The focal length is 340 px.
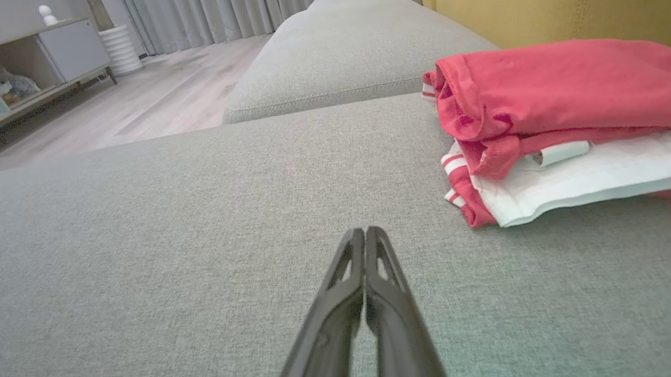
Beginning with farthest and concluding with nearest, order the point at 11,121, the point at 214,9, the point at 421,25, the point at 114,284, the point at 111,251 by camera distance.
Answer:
1. the point at 214,9
2. the point at 11,121
3. the point at 421,25
4. the point at 111,251
5. the point at 114,284

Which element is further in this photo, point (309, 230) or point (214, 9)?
point (214, 9)

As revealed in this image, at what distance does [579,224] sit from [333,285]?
0.536 ft

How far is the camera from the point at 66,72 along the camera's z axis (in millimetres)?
2348

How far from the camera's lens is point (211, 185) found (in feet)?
0.910

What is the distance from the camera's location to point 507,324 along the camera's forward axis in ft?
0.454

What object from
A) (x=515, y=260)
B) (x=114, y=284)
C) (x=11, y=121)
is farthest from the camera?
(x=11, y=121)

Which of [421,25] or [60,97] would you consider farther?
[60,97]

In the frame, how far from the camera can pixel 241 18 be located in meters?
3.480

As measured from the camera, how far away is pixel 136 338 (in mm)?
172

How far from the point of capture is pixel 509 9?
0.645m

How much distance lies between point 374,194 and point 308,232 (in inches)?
2.05

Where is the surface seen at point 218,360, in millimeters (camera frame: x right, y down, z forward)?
(-54, 80, 153)

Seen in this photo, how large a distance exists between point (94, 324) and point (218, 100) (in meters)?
1.844

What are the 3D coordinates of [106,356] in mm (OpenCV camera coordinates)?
(-115, 84, 168)

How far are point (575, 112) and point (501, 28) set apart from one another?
64.0 cm

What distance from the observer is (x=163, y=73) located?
9.176 feet

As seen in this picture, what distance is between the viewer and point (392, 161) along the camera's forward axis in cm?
25.7

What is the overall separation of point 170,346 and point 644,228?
0.254 metres

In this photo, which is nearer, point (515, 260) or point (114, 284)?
point (515, 260)

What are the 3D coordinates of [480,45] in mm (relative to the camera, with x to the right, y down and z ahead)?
(269, -265, 615)

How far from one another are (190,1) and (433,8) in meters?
2.876

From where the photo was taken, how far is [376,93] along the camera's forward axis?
1.911ft
